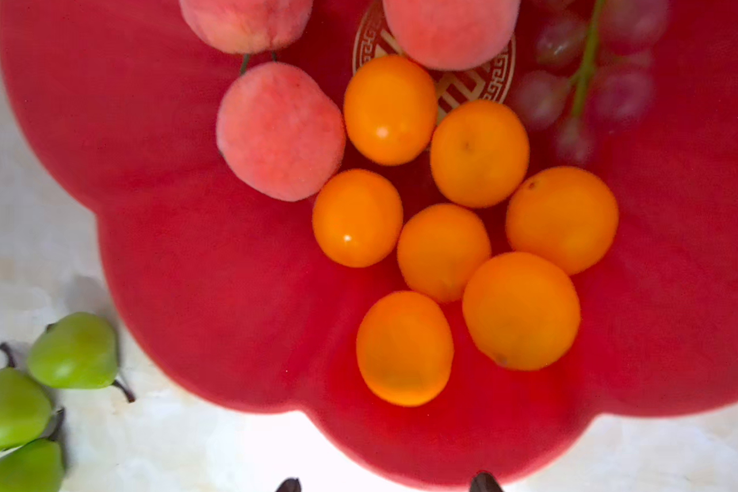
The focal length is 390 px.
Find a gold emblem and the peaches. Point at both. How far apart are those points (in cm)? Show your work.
Gold emblem: at (470, 86), depth ≈ 14.1 cm
Peaches: at (446, 1), depth ≈ 10.9 cm
Gap across the image ≈ 1.6 cm
Depth gap = 14.1 − 10.9 = 3.2 cm
Total distance = √(gap across the image² + depth gap²) = √(1.6² + 3.2²) = 3.6 cm
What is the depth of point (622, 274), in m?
0.118
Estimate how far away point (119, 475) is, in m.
0.204
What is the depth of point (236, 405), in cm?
12.5
